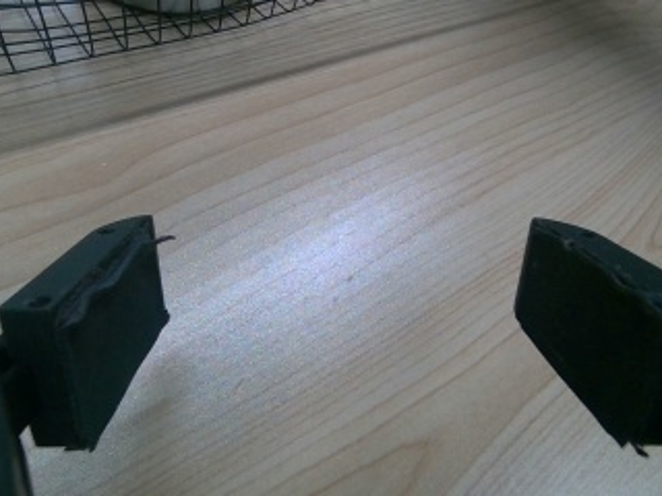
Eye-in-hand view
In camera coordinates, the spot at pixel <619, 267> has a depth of 7.8 centimeters.
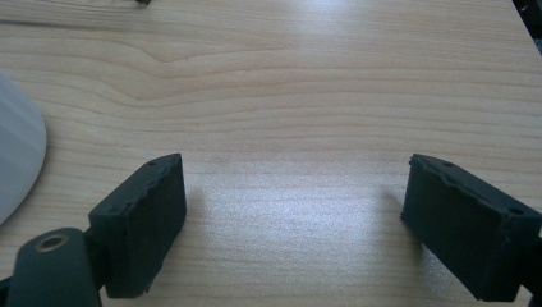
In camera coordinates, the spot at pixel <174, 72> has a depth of 13.8 centimeters.
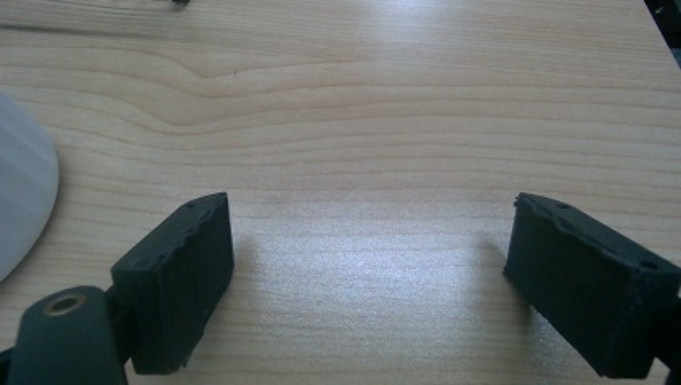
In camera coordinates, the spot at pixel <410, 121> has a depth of 13.1 centimeters.
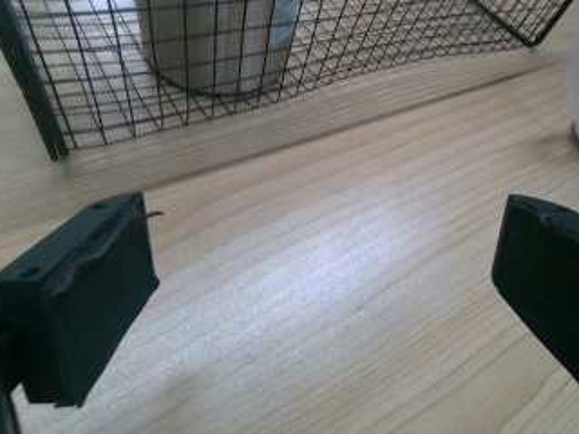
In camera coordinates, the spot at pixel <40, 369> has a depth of 6.5 centimeters.
